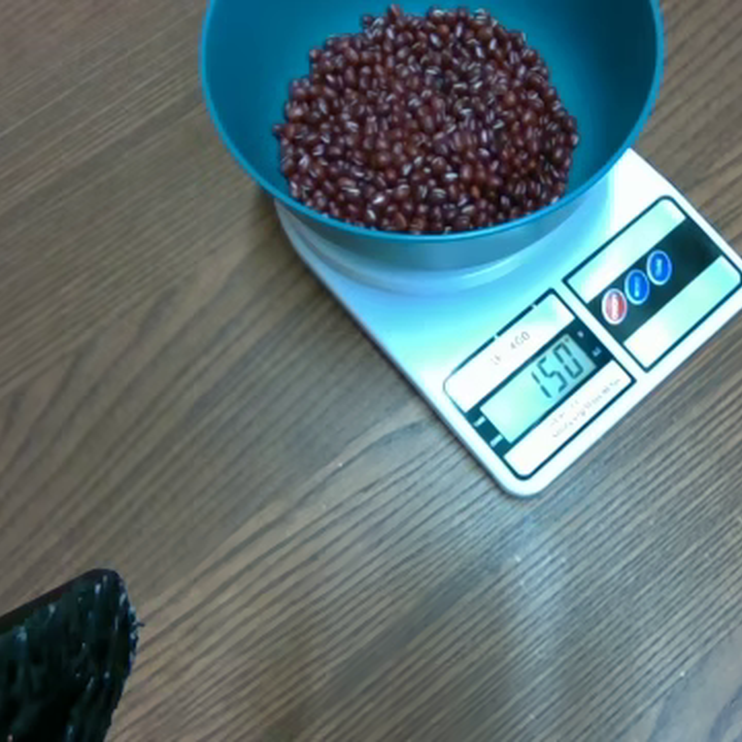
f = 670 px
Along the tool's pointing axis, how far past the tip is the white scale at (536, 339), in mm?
200 mm ahead.
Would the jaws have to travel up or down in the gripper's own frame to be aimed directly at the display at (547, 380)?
For pointing at the display at (547, 380), the required vertical shift in the gripper frame is down.
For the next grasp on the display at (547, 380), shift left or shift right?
Right, I think.
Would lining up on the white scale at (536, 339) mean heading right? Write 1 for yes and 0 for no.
1
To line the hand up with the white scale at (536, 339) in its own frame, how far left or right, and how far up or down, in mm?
It's 34 mm to the right and 43 mm down in the gripper's frame.
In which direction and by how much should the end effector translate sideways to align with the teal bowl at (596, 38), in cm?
Approximately 5.7 cm to the right.
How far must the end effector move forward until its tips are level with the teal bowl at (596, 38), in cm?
24.3 cm from the fingertips.
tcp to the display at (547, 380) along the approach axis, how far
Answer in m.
0.189 m or so.
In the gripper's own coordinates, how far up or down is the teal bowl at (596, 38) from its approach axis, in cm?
The gripper's vertical error to the teal bowl at (596, 38), expressed in its own frame, is 7.6 cm up.
